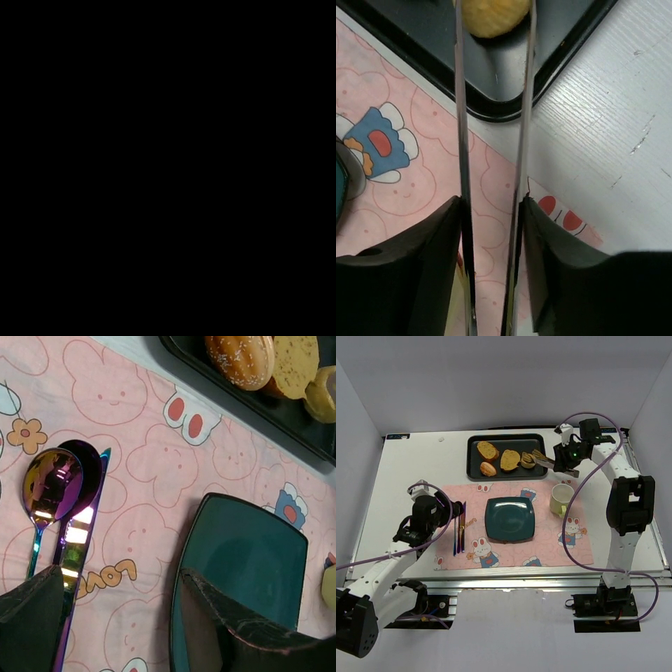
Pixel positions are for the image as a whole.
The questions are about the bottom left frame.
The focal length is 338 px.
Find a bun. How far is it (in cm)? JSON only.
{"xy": [322, 398], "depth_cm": 40.1}
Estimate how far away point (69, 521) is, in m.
0.25
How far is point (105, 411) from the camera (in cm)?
26.7
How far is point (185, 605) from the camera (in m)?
0.13
